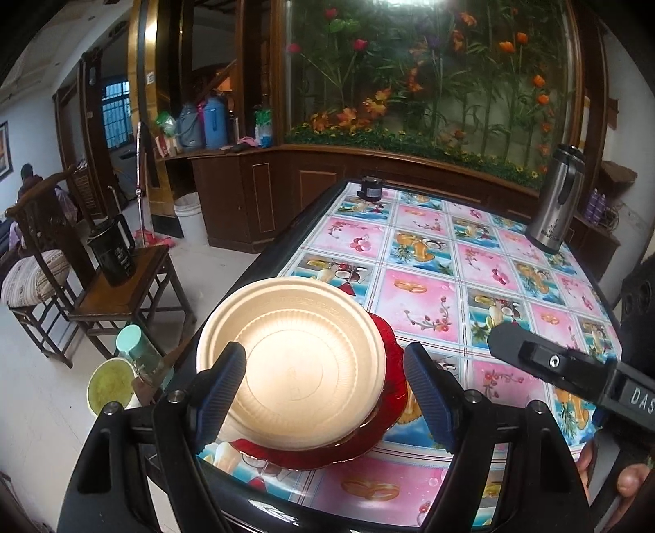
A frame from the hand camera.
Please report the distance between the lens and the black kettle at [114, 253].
Roughly 692 mm
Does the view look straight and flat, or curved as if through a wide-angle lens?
Curved, like a wide-angle lens
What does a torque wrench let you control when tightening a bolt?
How much torque is applied
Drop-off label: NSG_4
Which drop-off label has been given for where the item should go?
The drop-off label given is NSG_4.
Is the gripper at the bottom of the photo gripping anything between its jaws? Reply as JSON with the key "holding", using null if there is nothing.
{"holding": null}
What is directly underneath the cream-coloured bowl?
A red plate
